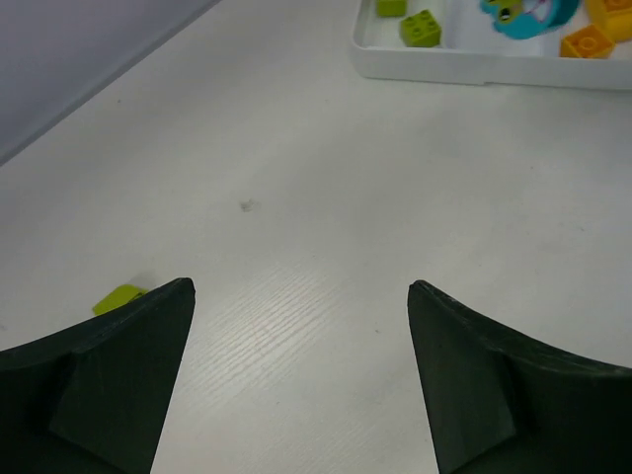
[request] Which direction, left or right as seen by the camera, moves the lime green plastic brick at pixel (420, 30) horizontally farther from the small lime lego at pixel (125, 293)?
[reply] right
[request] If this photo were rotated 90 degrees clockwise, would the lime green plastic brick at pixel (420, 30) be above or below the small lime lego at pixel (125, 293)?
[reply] below
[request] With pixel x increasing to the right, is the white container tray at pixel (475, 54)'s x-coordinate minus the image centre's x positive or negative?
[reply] positive
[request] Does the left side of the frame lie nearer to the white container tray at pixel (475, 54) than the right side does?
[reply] no
